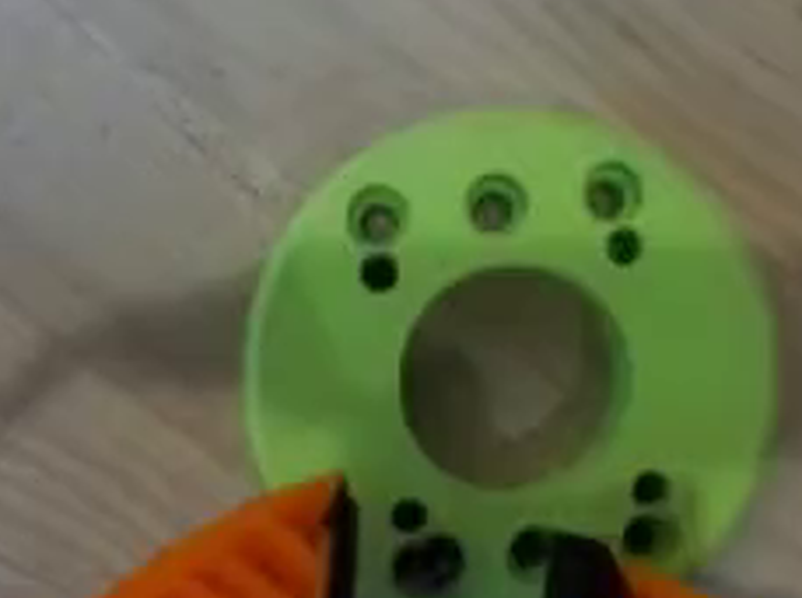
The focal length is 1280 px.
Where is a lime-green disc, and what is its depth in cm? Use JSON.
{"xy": [492, 197], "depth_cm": 21.3}
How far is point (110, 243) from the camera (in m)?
0.22
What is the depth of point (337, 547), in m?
0.19
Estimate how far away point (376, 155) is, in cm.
21.3
